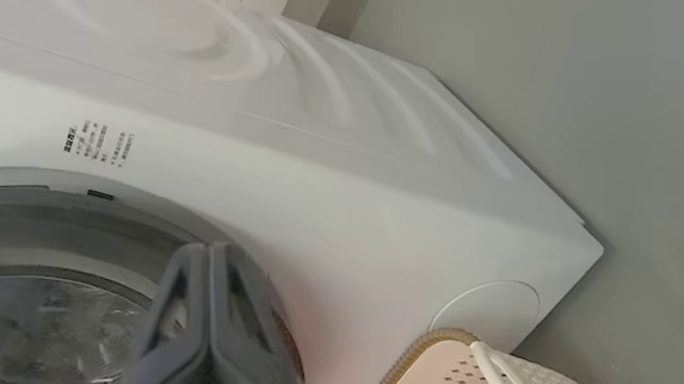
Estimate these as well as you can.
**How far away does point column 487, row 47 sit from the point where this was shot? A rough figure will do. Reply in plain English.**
The camera is 90 centimeters from point column 487, row 47.

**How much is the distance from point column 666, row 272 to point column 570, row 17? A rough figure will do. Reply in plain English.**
It comes to 34 centimeters.

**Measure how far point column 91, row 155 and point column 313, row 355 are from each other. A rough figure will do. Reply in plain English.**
Around 30 centimeters.

